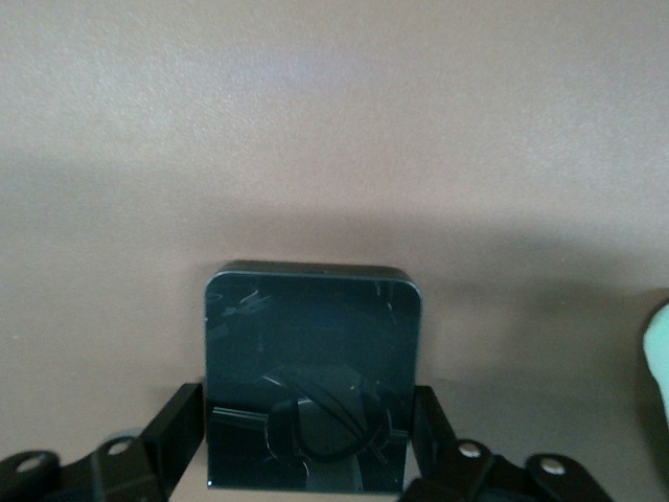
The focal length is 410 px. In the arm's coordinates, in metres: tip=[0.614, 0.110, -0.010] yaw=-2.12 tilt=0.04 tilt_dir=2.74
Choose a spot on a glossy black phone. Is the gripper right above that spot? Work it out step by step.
Glossy black phone: pixel (312, 378)
Spot straight below the gripper: (310, 399)
Offset right in the picture ≈ 0.002 m
Offset up in the picture ≈ 0.021 m
Picture right, in the arm's axes = (cos(yaw), sin(yaw)) = (cos(-2.12), sin(-2.12)) = (-0.522, -0.853)
Picture up, in the arm's axes = (-sin(yaw), cos(yaw)) = (0.853, -0.522)
Move = offset right × picture right + offset up × picture up = 0.002 × (-0.522, -0.853) + 0.021 × (0.853, -0.522) = (0.017, -0.013) m
Goal = tip + move = (0.614, 0.110) + (0.017, -0.013) = (0.631, 0.097) m
Length of the move = √(0.017² + (-0.013)²) = 0.021 m
Lined up (within 0.02 m)? 0.021 ≥ 0.02, so no
